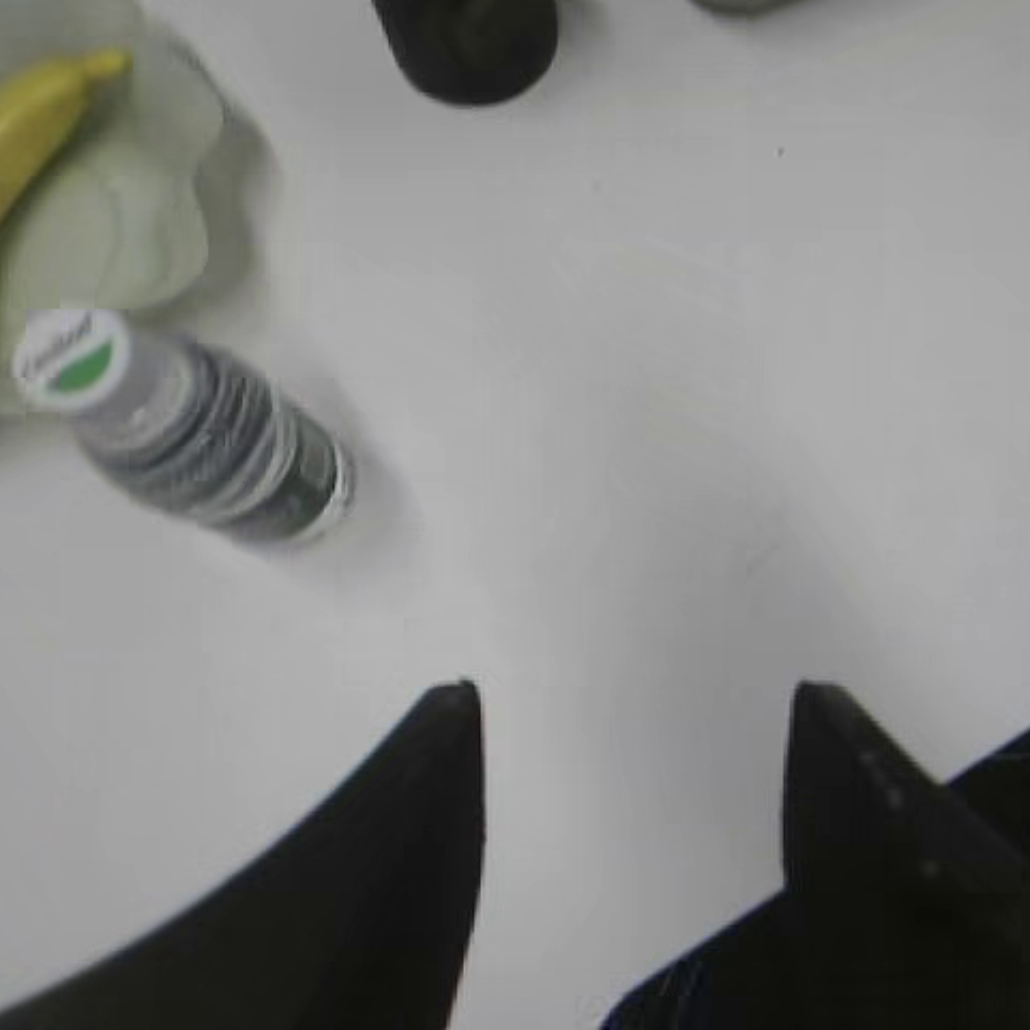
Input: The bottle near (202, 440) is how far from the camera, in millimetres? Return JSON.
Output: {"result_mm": 307}
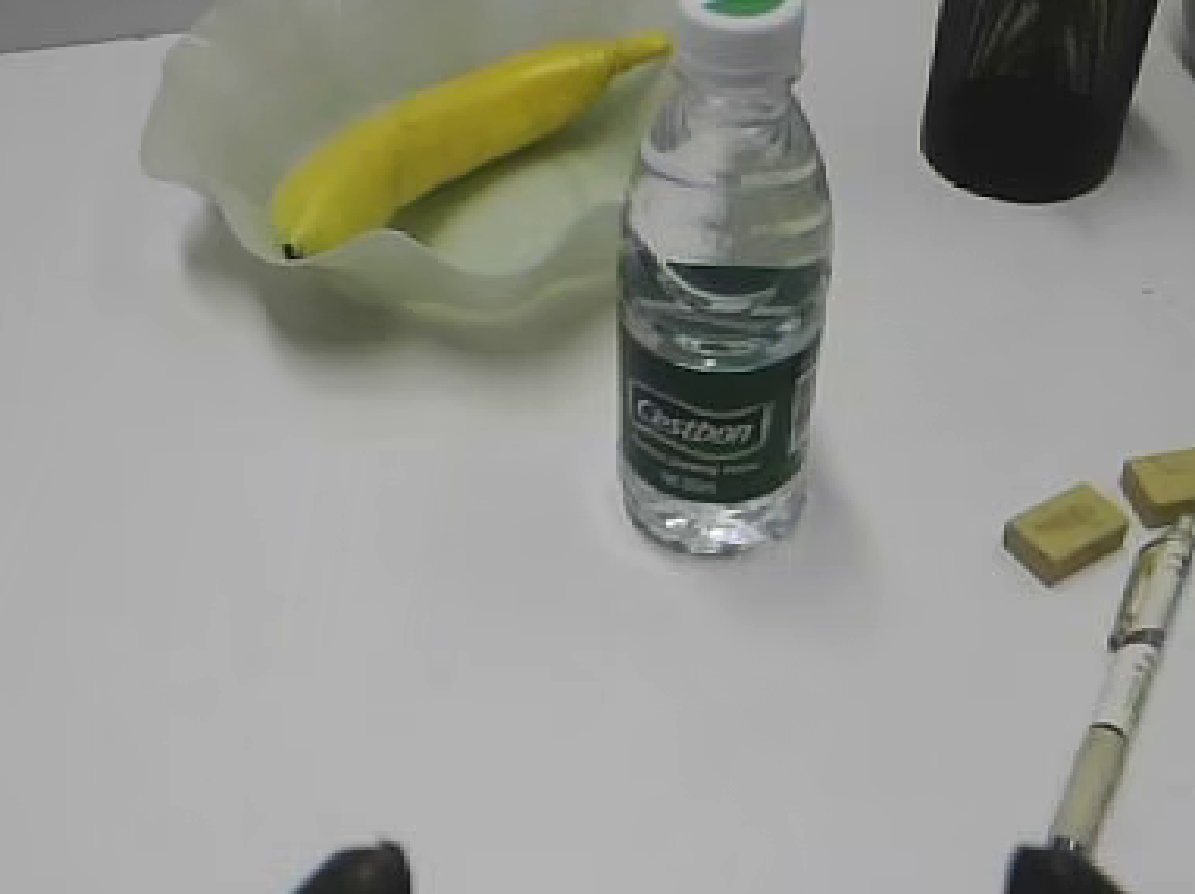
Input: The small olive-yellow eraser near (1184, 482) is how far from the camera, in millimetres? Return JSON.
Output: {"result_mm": 478}
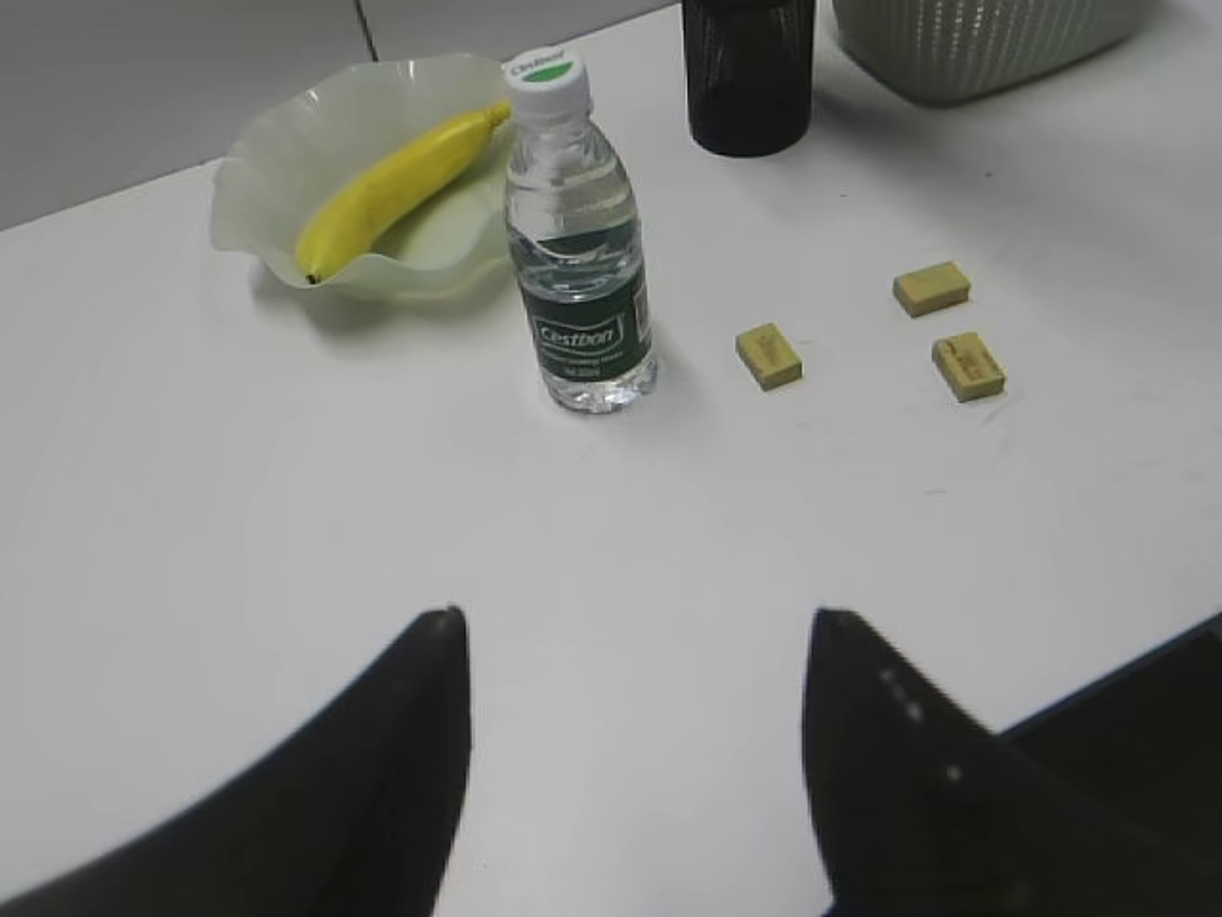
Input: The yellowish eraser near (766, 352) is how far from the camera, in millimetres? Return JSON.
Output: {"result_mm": 464}
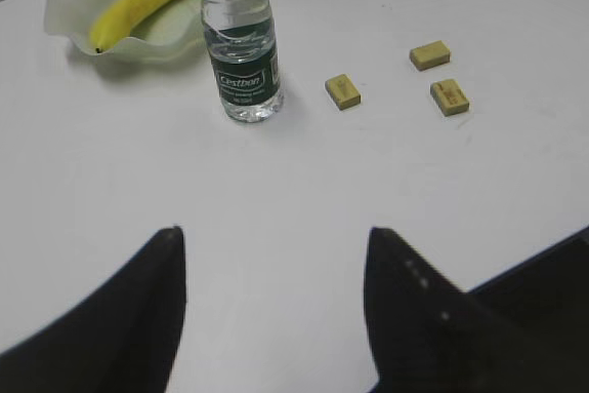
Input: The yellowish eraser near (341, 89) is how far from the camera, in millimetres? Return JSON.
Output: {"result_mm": 465}
